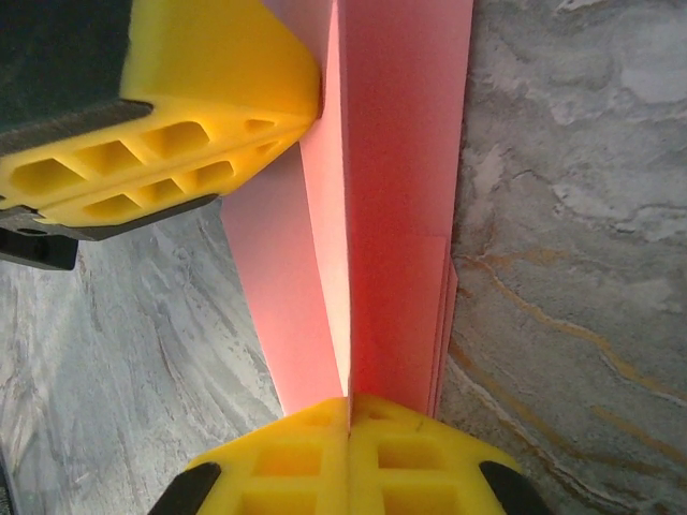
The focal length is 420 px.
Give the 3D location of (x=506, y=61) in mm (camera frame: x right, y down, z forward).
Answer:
(33, -41, 86)

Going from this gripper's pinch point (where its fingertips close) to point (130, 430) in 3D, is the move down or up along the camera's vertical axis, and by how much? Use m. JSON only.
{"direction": "down", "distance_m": 0.044}

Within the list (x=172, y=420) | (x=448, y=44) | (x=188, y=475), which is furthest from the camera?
(x=172, y=420)

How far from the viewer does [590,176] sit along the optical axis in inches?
2.85

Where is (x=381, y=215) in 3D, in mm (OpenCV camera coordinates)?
(8, -10, 96)

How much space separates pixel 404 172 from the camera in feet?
0.311

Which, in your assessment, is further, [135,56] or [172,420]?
[172,420]

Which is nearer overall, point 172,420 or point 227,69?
point 227,69

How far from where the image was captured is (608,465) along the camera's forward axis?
0.066 metres

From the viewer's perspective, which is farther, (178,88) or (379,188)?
(379,188)

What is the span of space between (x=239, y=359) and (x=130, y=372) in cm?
9.3

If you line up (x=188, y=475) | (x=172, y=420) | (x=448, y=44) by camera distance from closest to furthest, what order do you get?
(x=188, y=475)
(x=448, y=44)
(x=172, y=420)

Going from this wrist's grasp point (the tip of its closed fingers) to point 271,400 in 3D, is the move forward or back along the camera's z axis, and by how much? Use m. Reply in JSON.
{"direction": "forward", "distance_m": 0.032}

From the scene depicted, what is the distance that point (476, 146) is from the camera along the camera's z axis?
0.088 m

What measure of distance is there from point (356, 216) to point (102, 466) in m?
0.204

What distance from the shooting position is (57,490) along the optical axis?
25.4 centimetres

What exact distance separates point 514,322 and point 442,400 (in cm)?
2.3

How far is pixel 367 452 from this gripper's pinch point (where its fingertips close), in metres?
0.027

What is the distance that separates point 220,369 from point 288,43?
10.8cm

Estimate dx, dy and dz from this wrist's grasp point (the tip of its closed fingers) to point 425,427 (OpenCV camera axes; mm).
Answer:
(13, -5, -19)

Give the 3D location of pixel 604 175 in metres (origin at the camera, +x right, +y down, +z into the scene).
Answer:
(0.044, -0.014, 0.071)

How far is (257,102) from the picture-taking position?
78mm

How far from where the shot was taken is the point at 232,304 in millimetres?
145

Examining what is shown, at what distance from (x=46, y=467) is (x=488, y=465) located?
326 mm

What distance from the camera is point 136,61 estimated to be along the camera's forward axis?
6.4 cm

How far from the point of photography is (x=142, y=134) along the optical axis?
0.241 feet

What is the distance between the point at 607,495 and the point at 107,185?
0.344 ft
